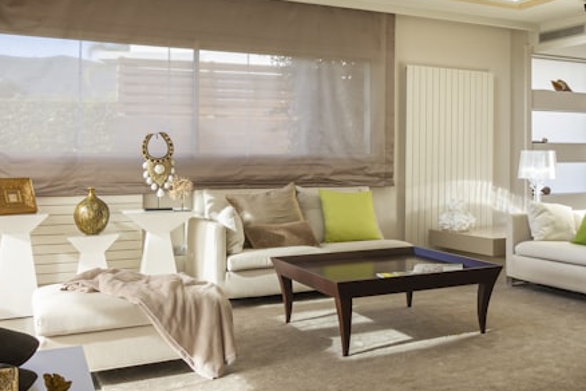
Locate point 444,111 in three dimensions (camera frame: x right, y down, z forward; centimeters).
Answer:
(157, -87, 752)

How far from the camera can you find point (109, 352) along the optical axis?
4.03 metres

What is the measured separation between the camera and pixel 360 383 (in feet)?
12.3

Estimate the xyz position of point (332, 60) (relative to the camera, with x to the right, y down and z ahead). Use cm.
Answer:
(38, -128, 705)

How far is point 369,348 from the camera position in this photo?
4.38 m

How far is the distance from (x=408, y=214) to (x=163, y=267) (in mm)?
2603

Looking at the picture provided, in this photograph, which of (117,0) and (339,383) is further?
(117,0)

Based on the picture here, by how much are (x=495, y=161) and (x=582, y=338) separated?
371cm

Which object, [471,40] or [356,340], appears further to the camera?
[471,40]

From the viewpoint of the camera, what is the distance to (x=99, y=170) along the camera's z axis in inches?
250

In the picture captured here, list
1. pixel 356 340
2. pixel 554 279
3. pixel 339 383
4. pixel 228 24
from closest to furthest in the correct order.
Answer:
1. pixel 339 383
2. pixel 356 340
3. pixel 554 279
4. pixel 228 24

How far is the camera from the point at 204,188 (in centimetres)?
667

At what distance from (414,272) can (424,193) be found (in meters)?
3.14

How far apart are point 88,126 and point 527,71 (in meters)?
4.46

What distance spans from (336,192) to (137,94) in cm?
186

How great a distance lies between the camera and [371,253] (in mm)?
5485

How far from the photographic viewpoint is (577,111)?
342 inches

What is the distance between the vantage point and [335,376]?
153 inches

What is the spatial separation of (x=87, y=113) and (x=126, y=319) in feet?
8.91

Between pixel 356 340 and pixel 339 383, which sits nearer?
pixel 339 383

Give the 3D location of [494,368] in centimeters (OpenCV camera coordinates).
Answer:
(107, 93, 385)

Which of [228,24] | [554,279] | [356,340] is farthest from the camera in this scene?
[228,24]

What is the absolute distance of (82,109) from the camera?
6.31 meters
